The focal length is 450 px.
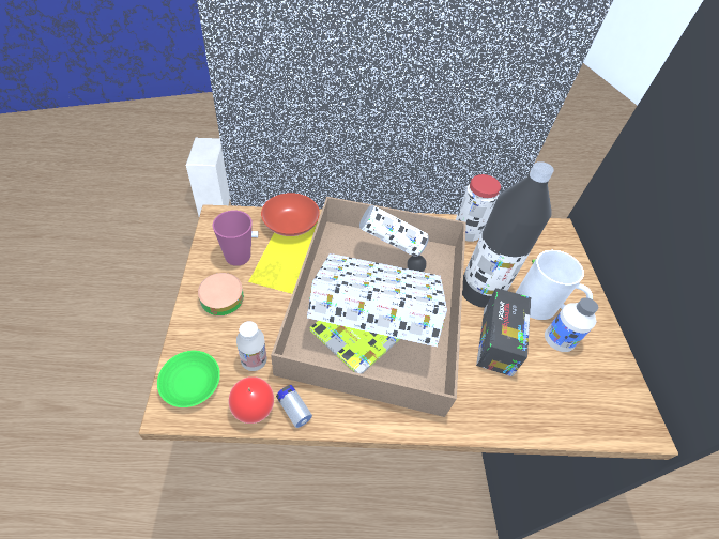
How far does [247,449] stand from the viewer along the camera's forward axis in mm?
1519

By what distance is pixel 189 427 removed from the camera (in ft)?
2.329

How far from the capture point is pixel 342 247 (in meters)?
0.986

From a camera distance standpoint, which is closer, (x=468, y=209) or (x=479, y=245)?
(x=479, y=245)

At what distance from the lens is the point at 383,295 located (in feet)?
2.402

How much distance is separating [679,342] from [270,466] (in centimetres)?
121.3

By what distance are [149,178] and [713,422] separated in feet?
7.976

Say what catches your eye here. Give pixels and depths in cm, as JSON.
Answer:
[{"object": "can", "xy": [394, 231], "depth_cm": 89.3}, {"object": "bottle", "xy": [508, 235], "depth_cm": 77.2}, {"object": "cup", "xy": [234, 227], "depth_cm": 92.1}, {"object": "jar", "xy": [478, 204], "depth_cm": 94.8}]

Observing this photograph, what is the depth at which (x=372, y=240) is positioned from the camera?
1.009 meters

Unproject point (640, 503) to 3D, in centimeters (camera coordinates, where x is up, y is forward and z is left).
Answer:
(-76.3, 156.3, -91.2)

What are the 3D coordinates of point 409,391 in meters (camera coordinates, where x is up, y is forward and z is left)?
(-0.195, 0.726, -0.078)

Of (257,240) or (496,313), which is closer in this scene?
(496,313)

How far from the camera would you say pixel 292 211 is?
1041 millimetres

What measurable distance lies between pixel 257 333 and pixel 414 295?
266 mm

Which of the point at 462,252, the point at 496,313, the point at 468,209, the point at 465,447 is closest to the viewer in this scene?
the point at 465,447

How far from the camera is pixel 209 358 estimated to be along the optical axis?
77.1 centimetres

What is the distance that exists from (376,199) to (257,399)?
34.82 inches

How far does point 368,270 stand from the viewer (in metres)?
0.841
